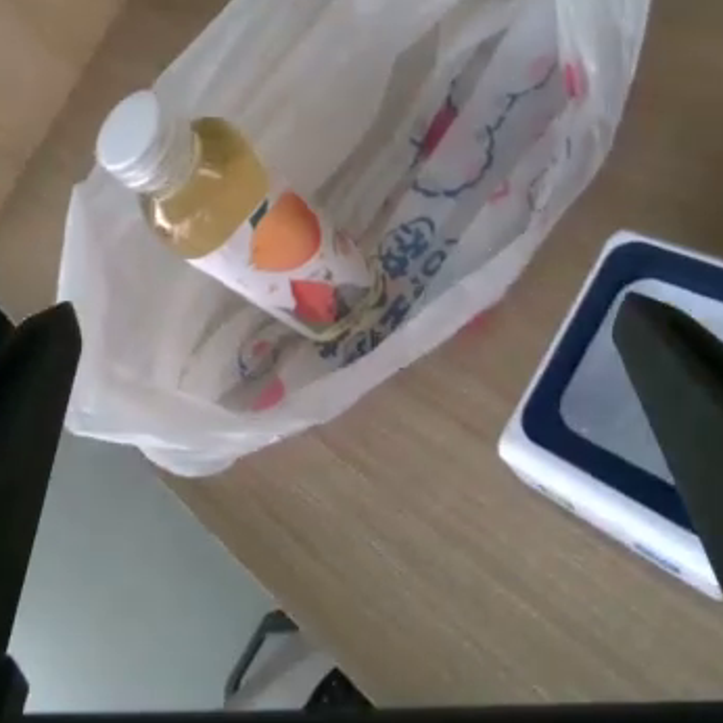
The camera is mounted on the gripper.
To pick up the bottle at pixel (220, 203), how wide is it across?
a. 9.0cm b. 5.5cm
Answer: b.
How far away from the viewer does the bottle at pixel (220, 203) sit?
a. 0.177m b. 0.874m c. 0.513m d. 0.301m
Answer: d.
